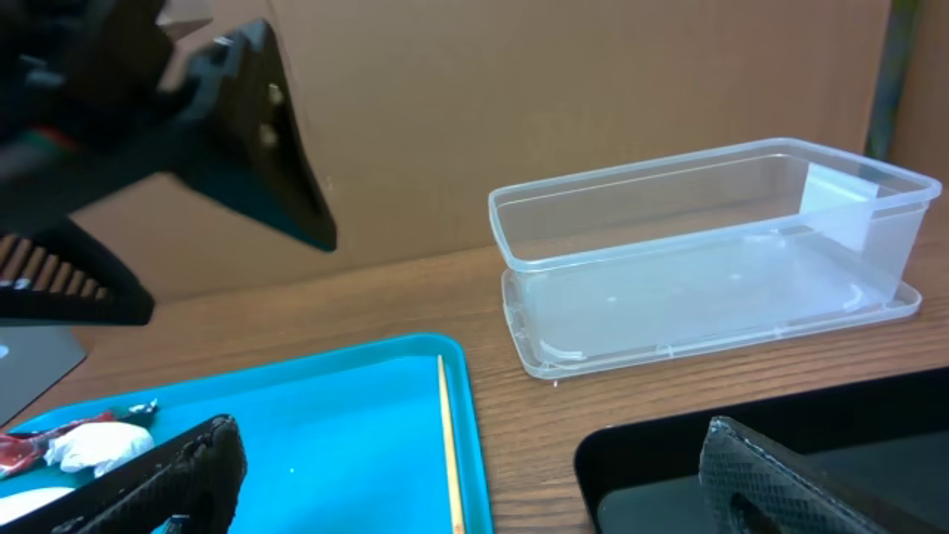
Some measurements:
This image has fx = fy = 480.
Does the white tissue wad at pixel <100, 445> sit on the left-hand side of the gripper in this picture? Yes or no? Yes.
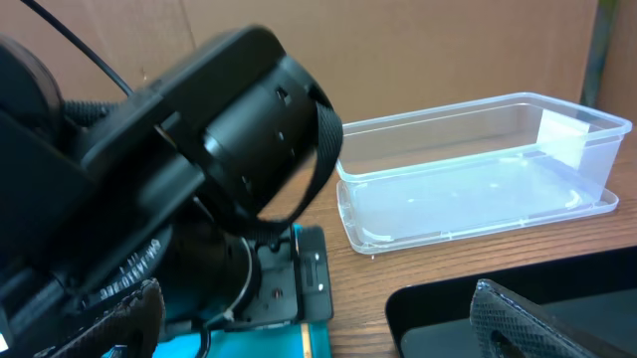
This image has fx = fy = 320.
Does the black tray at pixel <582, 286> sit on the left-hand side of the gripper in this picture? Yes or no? No.
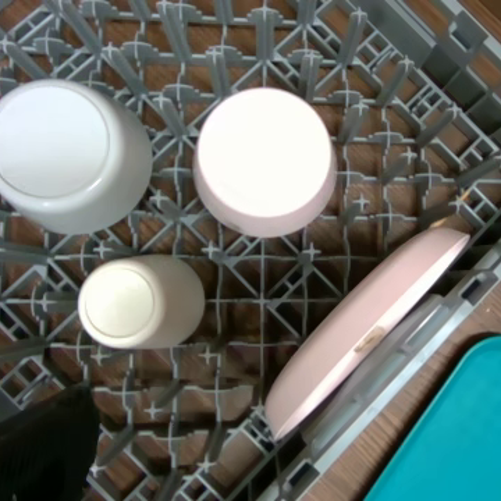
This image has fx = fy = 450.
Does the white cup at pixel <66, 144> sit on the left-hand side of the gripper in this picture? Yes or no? Yes.
